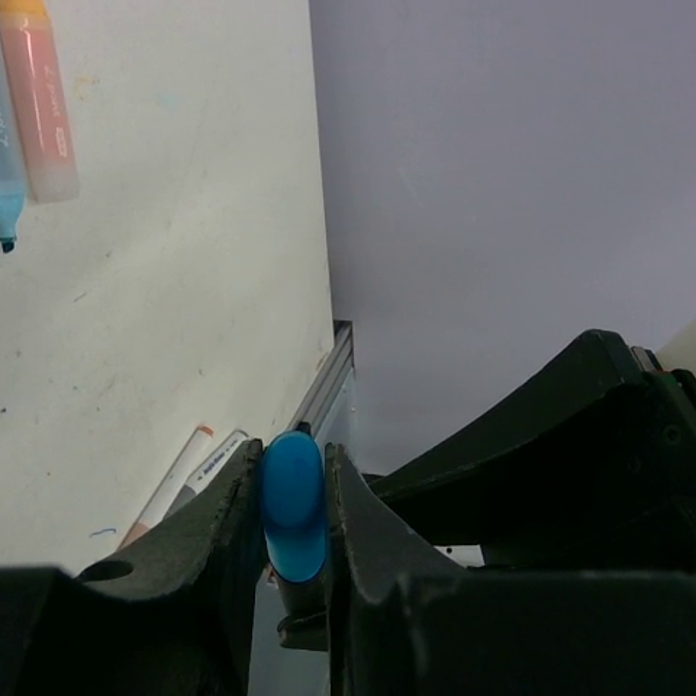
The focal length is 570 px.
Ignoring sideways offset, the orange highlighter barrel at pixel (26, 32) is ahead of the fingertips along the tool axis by 7.1 inches.
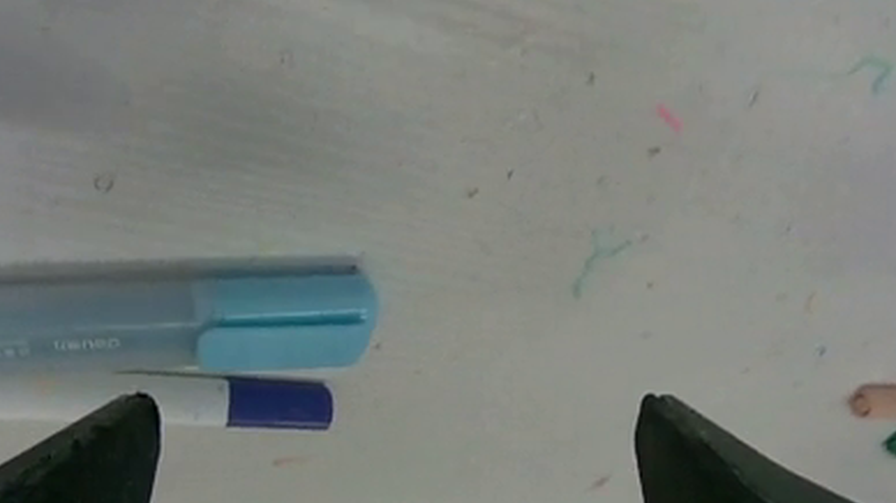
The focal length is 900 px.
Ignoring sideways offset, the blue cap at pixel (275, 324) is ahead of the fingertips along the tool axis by 2.0 inches.
